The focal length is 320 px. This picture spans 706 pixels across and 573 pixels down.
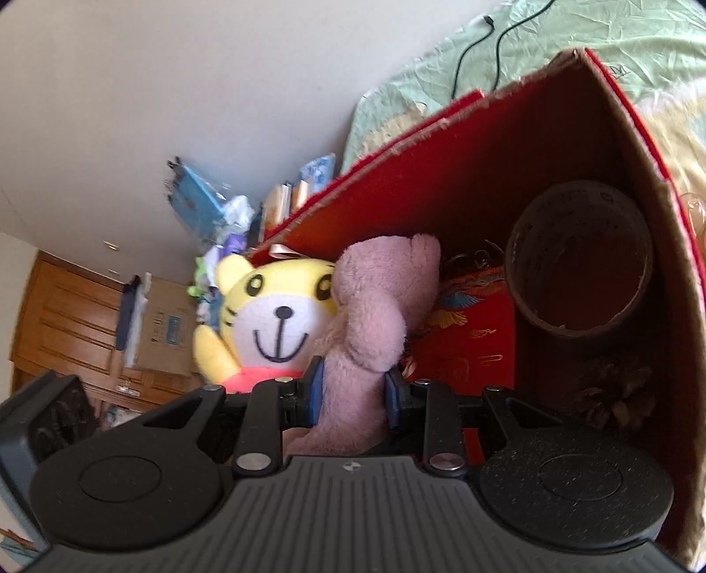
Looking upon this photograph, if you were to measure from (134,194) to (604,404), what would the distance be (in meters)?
1.22

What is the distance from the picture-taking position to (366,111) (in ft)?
1.64

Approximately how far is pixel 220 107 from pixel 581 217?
0.68 metres

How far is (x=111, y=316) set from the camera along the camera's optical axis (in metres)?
1.96

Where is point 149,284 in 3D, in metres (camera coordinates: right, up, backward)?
(-0.764, 0.003, -1.066)

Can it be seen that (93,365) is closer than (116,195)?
No

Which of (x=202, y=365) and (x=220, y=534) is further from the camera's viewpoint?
(x=202, y=365)

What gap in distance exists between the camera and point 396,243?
0.18 metres

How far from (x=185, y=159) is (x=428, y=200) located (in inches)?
31.46

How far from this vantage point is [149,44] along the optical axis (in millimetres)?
404

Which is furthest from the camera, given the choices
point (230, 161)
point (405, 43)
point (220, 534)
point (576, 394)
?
point (230, 161)

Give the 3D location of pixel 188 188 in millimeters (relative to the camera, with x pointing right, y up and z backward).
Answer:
(-440, 258, -771)

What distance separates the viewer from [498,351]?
157mm

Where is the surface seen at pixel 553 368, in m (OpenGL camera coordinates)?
(0.105, -0.044, -0.146)

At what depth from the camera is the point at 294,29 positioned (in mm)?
409

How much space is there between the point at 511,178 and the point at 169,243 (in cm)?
140.7

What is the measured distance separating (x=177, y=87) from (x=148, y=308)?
82.6cm

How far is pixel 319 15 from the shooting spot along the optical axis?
0.38m

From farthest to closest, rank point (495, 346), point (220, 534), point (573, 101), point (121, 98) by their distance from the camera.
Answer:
point (121, 98) → point (495, 346) → point (573, 101) → point (220, 534)

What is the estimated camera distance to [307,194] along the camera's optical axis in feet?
1.93

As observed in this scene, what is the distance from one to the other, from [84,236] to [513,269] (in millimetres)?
1891

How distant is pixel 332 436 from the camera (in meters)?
0.12

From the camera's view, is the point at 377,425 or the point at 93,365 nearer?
the point at 377,425
